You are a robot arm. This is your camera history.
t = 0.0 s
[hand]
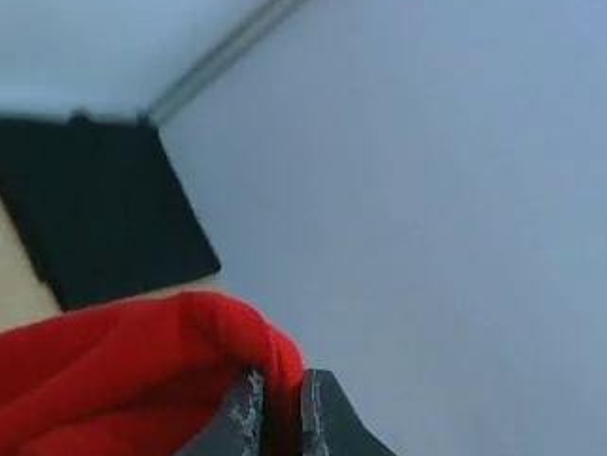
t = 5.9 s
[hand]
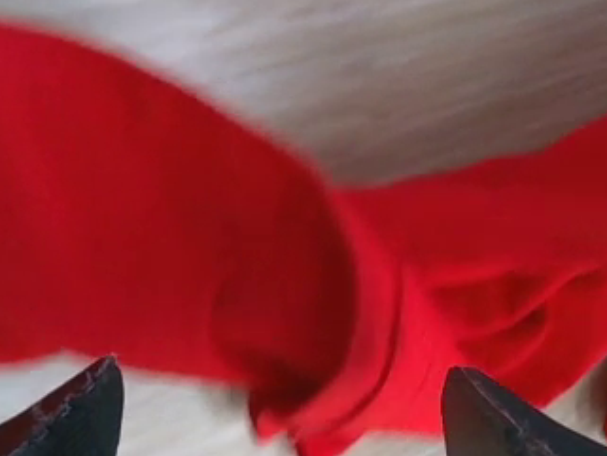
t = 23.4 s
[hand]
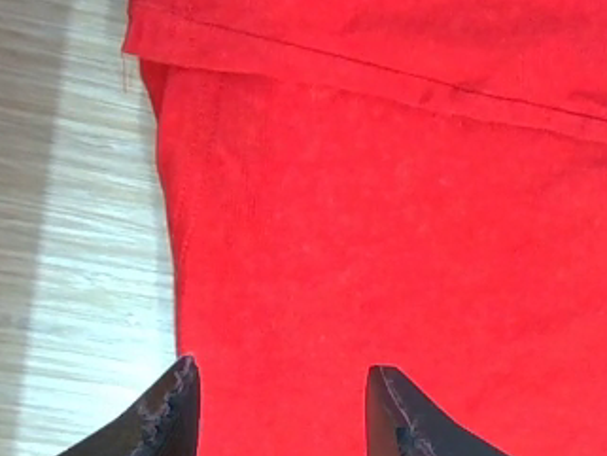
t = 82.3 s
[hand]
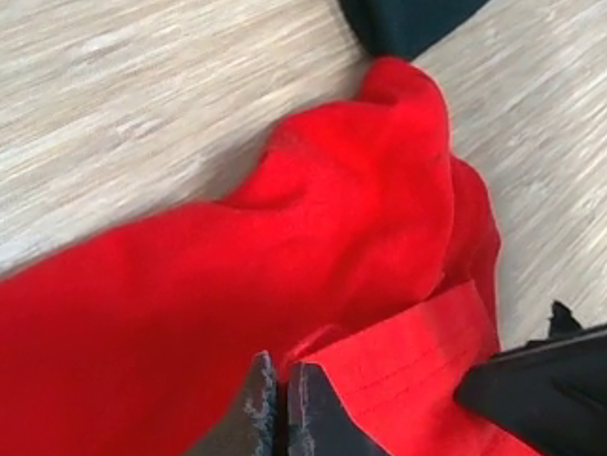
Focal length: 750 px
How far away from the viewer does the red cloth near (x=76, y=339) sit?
Around 179 mm.

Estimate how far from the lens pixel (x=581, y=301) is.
Around 346 mm.

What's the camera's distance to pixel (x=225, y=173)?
Around 219 mm.

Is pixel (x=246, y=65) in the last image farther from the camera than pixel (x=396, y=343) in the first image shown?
No.

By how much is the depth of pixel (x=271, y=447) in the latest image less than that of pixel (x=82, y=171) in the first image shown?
705 mm.

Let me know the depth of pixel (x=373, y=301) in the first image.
Around 897 mm.

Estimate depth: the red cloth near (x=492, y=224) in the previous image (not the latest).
Around 288 mm.

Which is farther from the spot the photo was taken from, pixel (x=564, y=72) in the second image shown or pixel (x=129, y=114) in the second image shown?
Pixel (x=564, y=72) in the second image shown.

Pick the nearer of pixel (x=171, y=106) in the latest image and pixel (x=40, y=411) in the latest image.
Pixel (x=40, y=411) in the latest image.

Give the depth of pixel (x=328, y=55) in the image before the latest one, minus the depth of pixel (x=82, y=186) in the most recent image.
72 mm.

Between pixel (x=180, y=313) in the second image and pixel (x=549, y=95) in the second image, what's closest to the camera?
Pixel (x=180, y=313) in the second image.

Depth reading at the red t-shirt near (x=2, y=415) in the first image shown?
Around 143 mm.

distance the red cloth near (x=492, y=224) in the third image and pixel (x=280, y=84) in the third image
Around 98 mm.

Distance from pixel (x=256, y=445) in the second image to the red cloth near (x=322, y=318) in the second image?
Around 73 mm.

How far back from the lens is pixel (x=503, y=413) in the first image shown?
Around 830 mm.

